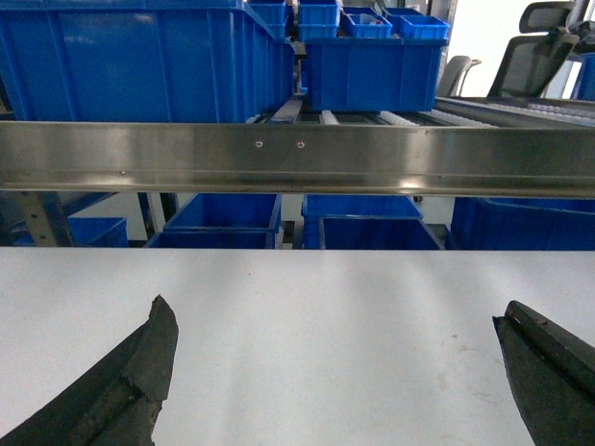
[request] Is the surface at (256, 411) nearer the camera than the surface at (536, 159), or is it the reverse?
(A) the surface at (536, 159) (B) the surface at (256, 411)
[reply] B
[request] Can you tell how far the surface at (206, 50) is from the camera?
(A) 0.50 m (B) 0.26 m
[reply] A
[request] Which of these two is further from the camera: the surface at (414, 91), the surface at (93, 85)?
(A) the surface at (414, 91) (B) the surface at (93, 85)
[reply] A
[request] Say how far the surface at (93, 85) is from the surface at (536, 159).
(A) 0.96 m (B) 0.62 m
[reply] B
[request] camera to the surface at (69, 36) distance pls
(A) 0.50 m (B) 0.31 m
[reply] A
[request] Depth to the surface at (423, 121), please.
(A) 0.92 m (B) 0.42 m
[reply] A
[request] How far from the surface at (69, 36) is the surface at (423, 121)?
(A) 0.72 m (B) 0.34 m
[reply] A
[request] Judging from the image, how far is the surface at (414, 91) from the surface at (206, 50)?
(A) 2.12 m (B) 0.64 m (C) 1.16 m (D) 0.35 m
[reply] B
